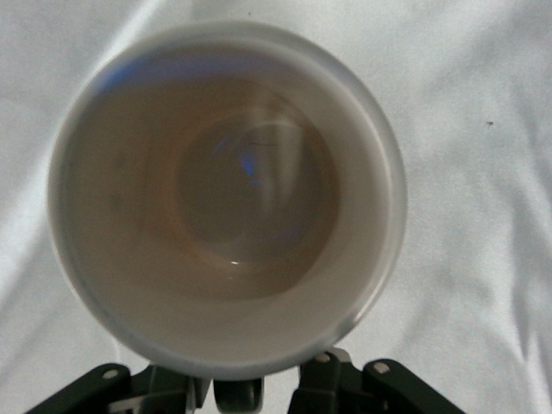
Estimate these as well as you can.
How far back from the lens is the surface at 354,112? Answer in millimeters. roughly 147 mm
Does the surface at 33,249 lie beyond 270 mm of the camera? no
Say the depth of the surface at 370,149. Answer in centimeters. roughly 15.9 cm
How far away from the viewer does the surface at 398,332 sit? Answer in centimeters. roughly 18.1 cm
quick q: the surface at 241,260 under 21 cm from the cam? yes
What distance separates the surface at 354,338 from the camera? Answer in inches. roughly 7.1 in
